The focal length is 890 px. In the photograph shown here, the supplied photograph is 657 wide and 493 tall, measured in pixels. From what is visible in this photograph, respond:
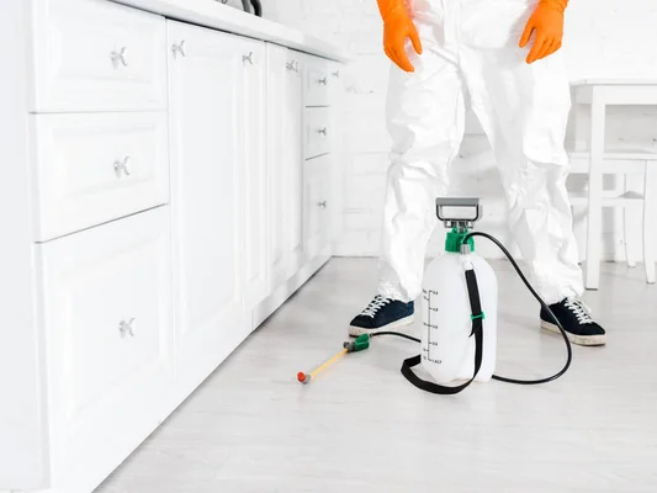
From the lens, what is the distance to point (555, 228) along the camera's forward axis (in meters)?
2.13

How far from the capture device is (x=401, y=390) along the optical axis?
5.84ft

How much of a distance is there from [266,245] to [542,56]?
794 mm

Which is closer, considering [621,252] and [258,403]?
[258,403]

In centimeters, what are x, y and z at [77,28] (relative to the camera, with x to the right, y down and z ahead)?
(-32, -28, 115)

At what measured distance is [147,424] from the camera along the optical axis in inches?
58.0

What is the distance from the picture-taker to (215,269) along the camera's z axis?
70.6 inches

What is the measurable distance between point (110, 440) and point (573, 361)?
43.3 inches

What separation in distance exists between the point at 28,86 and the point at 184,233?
60 centimetres

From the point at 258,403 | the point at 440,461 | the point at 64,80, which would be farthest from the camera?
the point at 258,403

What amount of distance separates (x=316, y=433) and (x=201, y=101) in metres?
0.65

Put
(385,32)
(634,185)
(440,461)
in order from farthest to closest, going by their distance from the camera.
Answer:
(634,185) → (385,32) → (440,461)

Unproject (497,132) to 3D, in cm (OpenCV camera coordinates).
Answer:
(41, -28, 214)

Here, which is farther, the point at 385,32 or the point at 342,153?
the point at 342,153

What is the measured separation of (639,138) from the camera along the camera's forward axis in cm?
324

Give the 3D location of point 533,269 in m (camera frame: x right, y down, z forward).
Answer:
(0.50, 0.06, 2.17)

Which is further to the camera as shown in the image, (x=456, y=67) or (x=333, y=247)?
(x=333, y=247)

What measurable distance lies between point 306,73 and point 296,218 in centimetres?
45

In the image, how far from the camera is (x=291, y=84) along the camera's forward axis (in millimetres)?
2458

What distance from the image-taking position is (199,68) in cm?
167

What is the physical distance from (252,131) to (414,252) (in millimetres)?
497

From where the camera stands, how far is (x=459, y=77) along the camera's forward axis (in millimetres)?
2105

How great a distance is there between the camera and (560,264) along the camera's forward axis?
216 cm
